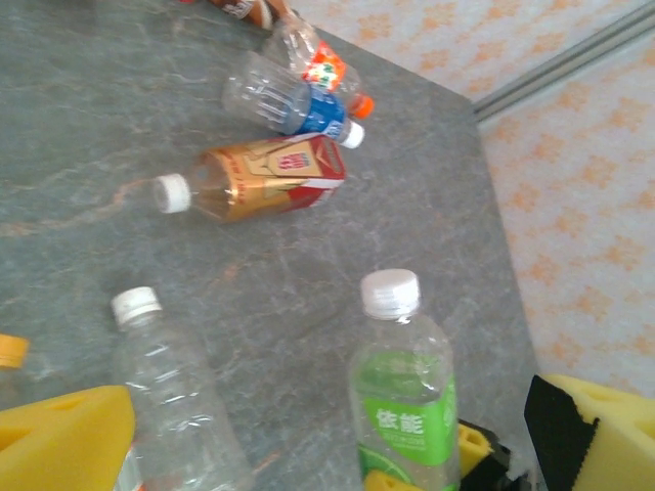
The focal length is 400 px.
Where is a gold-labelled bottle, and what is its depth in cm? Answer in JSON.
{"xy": [273, 176], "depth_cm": 35.2}
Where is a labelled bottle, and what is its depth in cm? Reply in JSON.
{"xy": [264, 94], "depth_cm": 38.3}
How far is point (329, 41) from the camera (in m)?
0.563
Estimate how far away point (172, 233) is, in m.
0.349
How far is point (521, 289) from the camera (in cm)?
72.4
